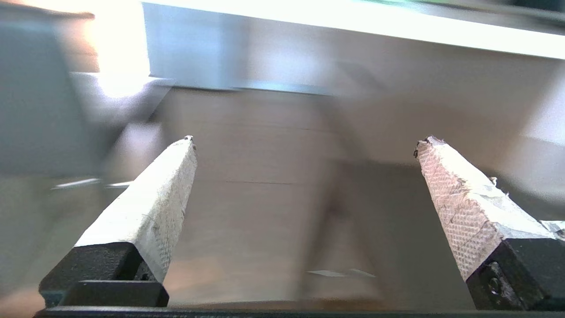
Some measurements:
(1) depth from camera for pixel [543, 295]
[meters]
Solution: 0.063 m
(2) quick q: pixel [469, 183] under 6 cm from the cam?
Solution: No
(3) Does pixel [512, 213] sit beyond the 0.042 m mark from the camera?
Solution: Yes
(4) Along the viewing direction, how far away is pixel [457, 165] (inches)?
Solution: 4.1 in
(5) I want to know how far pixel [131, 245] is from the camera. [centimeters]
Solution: 7.2 cm
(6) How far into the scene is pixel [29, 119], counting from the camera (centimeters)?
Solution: 39.7 cm
